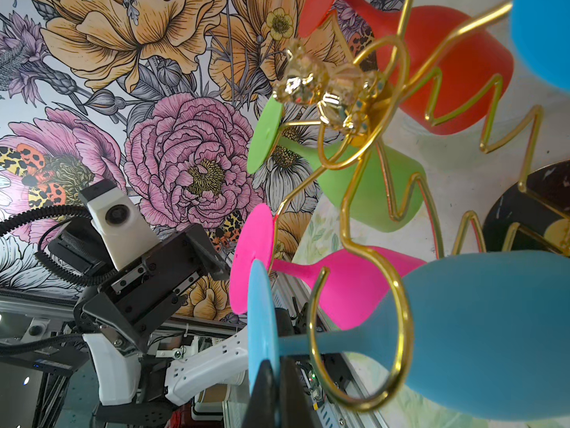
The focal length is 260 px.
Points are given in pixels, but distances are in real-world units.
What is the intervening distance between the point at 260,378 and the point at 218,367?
0.446 m

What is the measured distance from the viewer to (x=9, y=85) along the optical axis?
501 millimetres

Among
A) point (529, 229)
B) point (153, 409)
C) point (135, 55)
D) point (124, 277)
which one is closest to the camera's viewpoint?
point (124, 277)

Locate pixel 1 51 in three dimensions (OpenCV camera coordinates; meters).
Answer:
(-0.528, -0.283, 0.482)

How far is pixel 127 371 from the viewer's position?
1.341ft

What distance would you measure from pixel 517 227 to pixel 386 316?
232 millimetres

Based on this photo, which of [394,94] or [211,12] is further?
[211,12]

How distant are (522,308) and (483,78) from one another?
0.590 ft

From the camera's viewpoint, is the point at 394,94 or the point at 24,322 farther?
the point at 24,322

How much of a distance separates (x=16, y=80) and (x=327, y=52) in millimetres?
659

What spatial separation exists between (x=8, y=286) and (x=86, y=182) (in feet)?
1.051

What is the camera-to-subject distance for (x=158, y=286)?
28.4 centimetres

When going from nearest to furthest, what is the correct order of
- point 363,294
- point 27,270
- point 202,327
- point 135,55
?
point 363,294 < point 135,55 < point 27,270 < point 202,327

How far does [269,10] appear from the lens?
1.963 feet

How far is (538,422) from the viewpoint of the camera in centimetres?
25.3

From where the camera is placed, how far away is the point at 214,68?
60.1 centimetres

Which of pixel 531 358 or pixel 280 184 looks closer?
pixel 531 358

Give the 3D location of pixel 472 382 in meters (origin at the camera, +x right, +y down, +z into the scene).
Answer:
(0.080, 0.068, 0.113)

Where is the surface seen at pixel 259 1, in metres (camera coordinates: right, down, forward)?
(-0.056, -0.431, 0.586)

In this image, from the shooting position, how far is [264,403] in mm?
70

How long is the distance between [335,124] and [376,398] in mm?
114

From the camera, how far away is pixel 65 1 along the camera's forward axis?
0.489 m

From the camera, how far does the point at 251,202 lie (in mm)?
734
